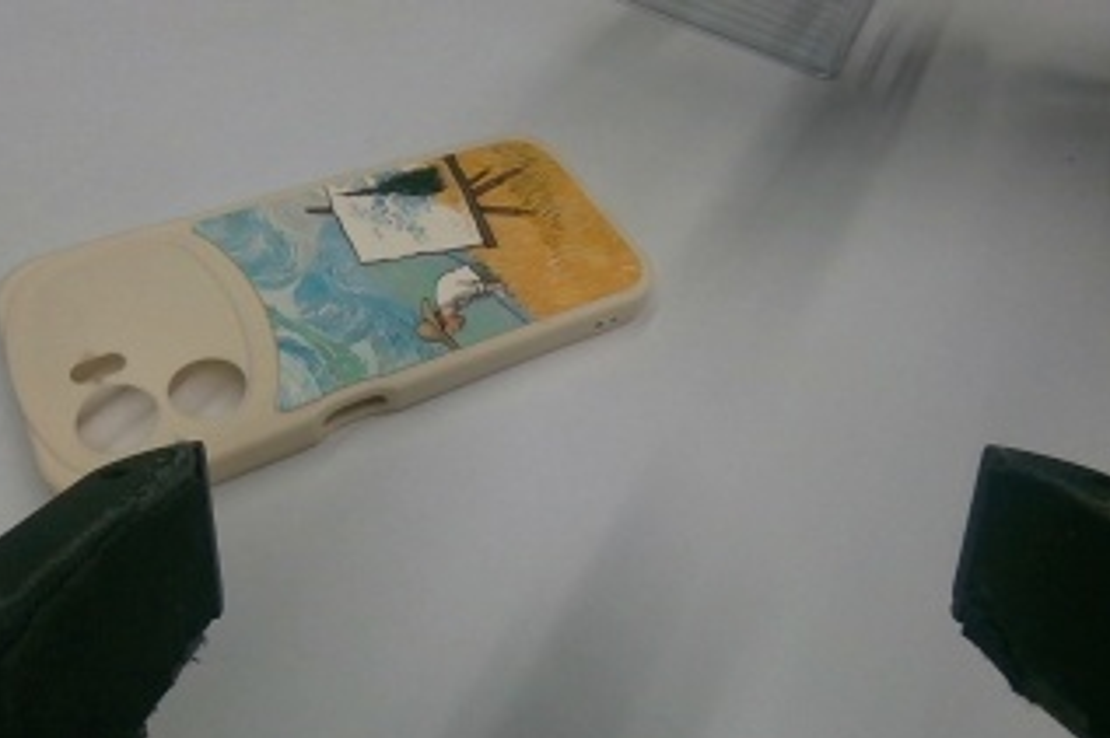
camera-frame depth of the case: 20.8cm
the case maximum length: 16.9cm
